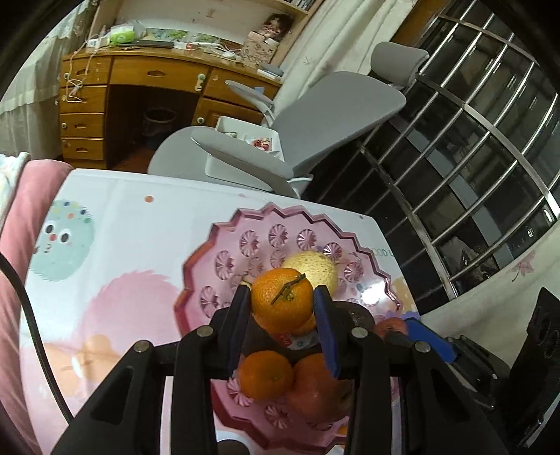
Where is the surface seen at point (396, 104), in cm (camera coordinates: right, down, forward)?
(27.6, -31.4, 38.1)

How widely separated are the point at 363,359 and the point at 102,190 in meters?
0.341

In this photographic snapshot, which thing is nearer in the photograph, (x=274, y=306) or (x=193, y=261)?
(x=274, y=306)

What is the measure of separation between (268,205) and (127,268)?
179 mm

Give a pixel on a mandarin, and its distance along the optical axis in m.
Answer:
(281, 305), 0.110 m

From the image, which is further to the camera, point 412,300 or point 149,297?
point 412,300

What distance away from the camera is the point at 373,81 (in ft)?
1.644

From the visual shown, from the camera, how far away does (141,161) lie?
3.684ft

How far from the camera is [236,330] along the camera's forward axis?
0.279 ft

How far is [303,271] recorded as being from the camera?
0.704ft

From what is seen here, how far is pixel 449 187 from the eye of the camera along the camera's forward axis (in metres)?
0.452

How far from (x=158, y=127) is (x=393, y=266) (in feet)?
4.717

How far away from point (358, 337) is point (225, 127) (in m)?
0.875

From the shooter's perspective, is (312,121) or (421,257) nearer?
(421,257)

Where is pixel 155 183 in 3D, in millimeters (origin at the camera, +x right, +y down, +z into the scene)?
(-185, -81, 278)

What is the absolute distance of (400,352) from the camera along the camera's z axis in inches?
2.64

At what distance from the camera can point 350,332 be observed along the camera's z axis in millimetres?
77

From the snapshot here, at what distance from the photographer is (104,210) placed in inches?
8.34
